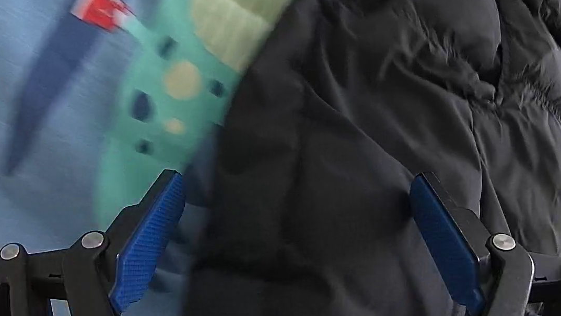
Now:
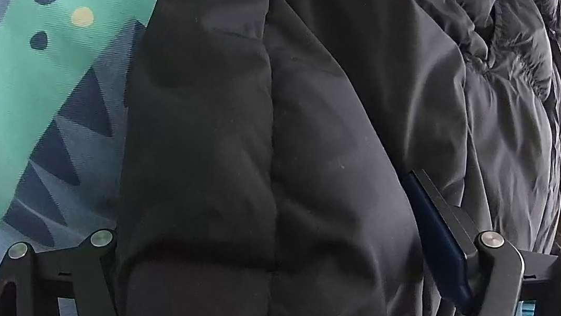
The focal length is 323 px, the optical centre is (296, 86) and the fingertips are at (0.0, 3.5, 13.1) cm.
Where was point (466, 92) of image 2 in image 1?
[475, 132]
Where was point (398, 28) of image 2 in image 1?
[406, 100]
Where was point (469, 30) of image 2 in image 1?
[472, 81]
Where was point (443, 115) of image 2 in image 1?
[454, 156]
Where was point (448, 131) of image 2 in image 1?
[461, 168]
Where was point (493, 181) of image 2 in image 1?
[509, 200]
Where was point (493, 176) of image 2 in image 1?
[510, 195]
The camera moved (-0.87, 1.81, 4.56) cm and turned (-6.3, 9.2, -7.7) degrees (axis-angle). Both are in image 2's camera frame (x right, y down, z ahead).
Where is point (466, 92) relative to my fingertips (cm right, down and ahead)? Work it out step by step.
Match in image 1: (475, 132)
Lens distortion: too large to triangulate
Estimated depth ≈ 14.7 cm
Right of the camera ≈ 8.6 cm
Down from the camera ≈ 0.3 cm
Offset = (right, down, depth) − fingertips = (8.6, 0.3, 14.7) − (0.0, 3.5, 13.1) = (8.6, -3.2, 1.6) cm
If I closed now, would that point be between the fingertips? no
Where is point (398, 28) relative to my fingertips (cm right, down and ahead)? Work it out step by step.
Match in image 1: (406, 100)
Lens distortion: too large to triangulate
Estimated depth ≈ 11.7 cm
Right of the camera ≈ 3.9 cm
Down from the camera ≈ -2.2 cm
Offset = (right, down, depth) − fingertips = (3.9, -2.2, 11.7) − (0.0, 3.5, 13.1) = (3.9, -5.7, -1.4) cm
If I closed now, would that point be between the fingertips? no
